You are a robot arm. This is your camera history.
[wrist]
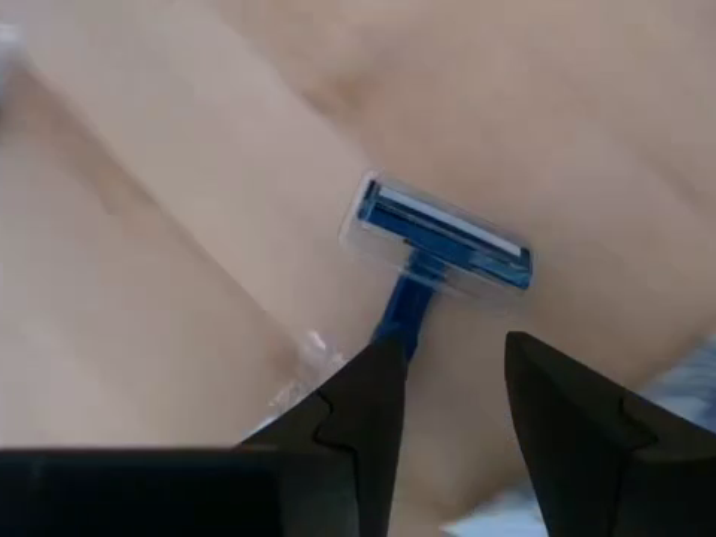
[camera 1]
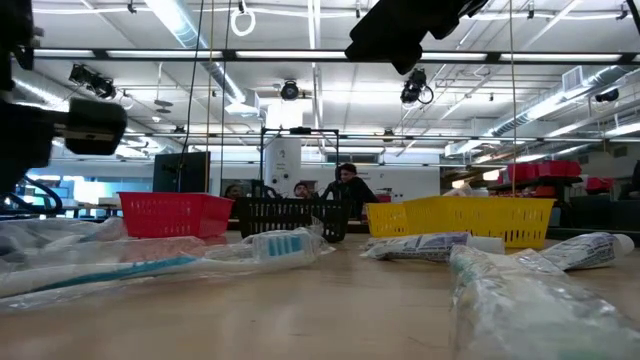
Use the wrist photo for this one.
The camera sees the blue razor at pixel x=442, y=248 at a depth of 11.5 centimeters.
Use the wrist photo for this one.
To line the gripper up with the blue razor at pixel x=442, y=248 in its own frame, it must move 2.2 centimeters up.
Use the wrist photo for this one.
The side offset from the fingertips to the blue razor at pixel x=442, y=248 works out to 0.3 centimeters to the left.
